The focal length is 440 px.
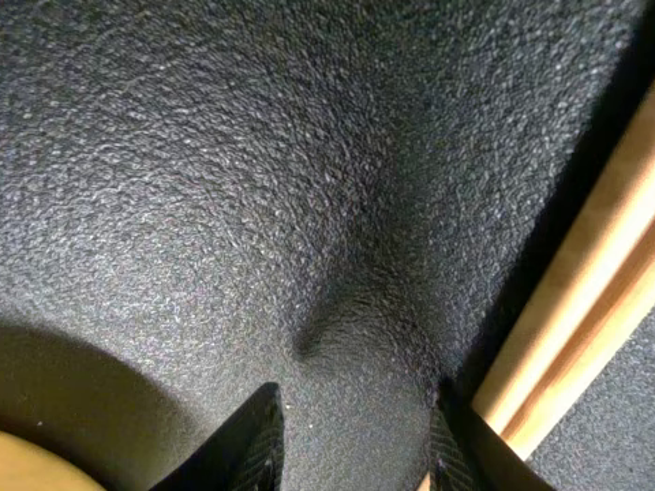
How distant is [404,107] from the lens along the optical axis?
0.202 feet

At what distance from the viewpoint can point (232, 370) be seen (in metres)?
0.106

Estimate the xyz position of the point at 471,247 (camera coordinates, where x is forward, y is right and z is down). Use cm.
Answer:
(7.2, 2.4, 0.0)

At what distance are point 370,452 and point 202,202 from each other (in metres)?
0.078

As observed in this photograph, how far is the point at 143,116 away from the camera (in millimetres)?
72

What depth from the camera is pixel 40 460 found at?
14.2 centimetres

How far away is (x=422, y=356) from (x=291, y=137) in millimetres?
51

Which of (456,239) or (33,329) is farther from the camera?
(33,329)

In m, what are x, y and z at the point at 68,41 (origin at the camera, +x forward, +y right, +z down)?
(0.067, -0.039, -0.030)

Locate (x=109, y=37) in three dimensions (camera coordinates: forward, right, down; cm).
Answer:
(6.6, -3.2, -3.0)

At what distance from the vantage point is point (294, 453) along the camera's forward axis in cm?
12.2

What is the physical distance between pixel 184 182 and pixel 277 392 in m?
0.045

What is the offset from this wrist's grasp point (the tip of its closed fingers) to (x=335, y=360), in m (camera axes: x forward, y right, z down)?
(0.002, -0.003, -0.009)

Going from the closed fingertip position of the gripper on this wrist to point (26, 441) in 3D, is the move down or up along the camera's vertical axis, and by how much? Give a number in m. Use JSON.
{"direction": "down", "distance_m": 0.030}

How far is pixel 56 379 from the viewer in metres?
0.126

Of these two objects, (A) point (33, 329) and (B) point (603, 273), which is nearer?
(B) point (603, 273)

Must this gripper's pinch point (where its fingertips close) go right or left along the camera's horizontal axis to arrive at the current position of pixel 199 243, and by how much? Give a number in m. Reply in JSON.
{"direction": "left", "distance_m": 0.029}

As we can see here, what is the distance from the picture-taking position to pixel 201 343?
0.102 meters

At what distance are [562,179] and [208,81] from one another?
5.4 centimetres

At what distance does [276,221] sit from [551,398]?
0.064 metres

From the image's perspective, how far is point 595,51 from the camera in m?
0.052

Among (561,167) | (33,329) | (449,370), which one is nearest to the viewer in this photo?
(561,167)

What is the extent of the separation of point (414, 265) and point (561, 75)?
3.7 cm

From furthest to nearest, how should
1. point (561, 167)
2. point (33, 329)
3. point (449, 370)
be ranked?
point (33, 329), point (449, 370), point (561, 167)

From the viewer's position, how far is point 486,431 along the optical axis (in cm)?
7.0

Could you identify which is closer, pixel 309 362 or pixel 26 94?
pixel 26 94

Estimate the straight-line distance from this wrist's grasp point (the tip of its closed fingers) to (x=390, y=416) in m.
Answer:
0.015
